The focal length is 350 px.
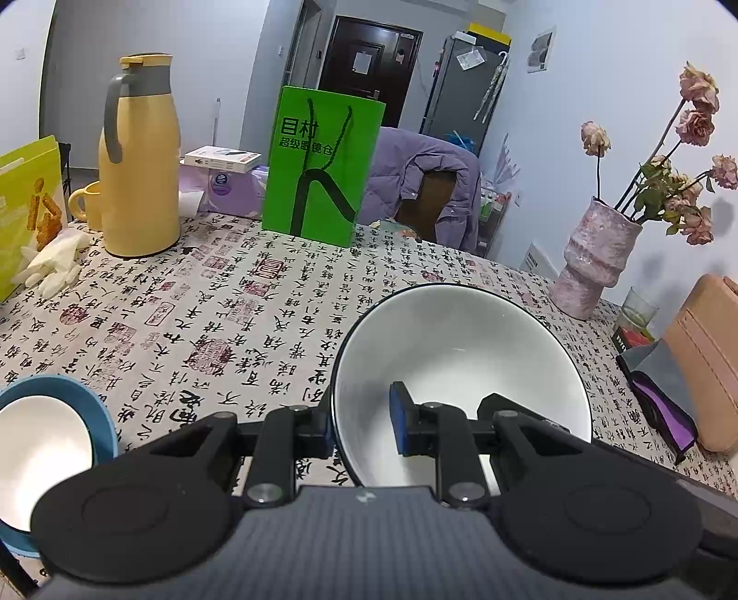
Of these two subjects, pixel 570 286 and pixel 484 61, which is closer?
pixel 570 286

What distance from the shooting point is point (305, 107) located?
513 millimetres

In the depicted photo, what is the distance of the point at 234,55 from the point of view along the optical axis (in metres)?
2.077

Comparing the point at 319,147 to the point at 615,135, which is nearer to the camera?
the point at 319,147

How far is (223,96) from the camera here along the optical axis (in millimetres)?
2273

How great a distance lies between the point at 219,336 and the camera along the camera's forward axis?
38.3 cm

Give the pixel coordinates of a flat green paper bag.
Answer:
[322,166]

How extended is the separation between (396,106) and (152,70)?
15.168 ft

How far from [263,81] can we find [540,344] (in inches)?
127.02

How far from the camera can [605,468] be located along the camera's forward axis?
0.197ft

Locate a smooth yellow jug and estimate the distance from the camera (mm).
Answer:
[138, 170], 391 mm

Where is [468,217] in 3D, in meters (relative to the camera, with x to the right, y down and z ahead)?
(0.395, -0.351, 1.281)

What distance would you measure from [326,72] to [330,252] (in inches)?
182.39

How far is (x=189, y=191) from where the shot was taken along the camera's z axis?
60.3 cm

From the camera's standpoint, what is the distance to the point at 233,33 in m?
1.961

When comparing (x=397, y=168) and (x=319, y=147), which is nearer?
(x=319, y=147)

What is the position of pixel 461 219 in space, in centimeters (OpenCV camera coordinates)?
(36.0, -33.4, 125.3)

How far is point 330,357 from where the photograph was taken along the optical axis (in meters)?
0.401

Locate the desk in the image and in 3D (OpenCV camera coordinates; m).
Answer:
(221, 323), at (-0.180, 0.020, 0.401)

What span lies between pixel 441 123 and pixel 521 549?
10.715 ft
